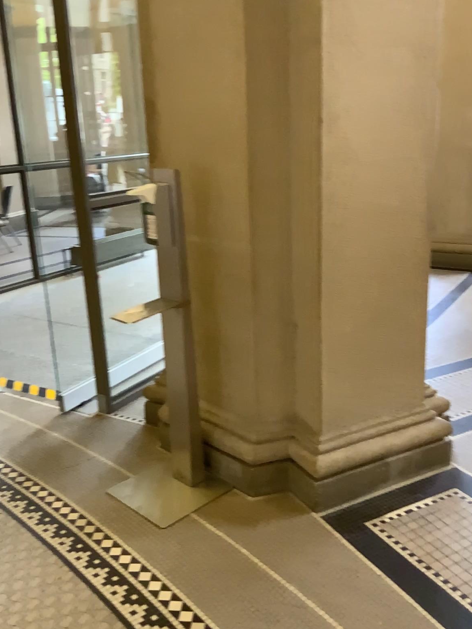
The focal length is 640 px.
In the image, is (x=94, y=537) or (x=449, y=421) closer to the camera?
(x=94, y=537)

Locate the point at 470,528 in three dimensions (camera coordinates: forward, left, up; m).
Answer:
(2.44, -0.89, -0.81)

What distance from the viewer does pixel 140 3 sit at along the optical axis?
267 cm

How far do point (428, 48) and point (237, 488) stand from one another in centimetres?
189

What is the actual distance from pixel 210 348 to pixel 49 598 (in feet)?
3.81

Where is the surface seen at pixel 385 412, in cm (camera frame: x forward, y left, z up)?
(274, -64, -42)

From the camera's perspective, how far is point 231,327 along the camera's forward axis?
2.66 meters

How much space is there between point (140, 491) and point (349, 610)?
1057 millimetres

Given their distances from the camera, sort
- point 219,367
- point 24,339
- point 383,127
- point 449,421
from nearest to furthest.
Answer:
point 383,127, point 219,367, point 449,421, point 24,339

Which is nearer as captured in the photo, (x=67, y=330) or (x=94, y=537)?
(x=94, y=537)

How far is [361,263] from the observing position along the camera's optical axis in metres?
2.49

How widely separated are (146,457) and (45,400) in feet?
3.35

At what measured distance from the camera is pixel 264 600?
2.11 m

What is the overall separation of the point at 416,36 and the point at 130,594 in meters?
2.20

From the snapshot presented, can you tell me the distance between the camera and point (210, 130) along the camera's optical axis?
98.6 inches

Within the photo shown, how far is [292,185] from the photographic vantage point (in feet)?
8.03

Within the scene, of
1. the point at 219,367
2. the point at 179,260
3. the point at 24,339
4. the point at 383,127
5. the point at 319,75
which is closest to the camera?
the point at 319,75

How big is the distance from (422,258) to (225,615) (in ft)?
5.10

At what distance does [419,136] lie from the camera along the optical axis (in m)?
2.47

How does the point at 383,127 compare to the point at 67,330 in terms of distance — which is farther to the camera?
the point at 67,330

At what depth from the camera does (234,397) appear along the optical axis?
2.74 metres

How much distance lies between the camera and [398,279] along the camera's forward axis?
2.60m

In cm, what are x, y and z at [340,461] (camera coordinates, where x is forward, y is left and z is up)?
(261, -42, -59)
